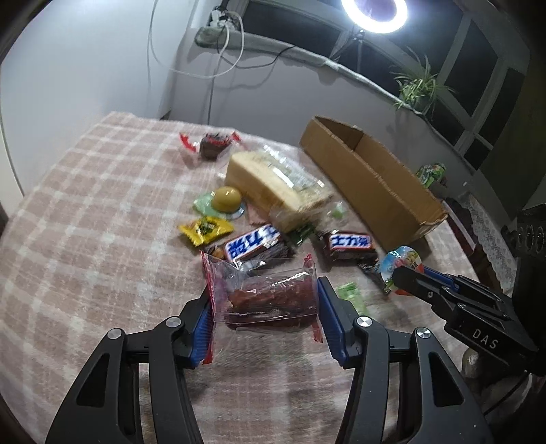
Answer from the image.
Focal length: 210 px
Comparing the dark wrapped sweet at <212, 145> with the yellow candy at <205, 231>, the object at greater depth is the dark wrapped sweet.
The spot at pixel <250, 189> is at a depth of 8 inches.
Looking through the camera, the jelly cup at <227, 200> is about 8 inches away.
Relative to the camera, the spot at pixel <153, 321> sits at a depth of 4 inches.
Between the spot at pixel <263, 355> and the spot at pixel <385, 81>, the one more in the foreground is the spot at pixel <263, 355>.
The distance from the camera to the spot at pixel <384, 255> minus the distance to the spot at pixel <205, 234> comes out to 3 inches.
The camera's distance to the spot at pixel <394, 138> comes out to 27 inches.
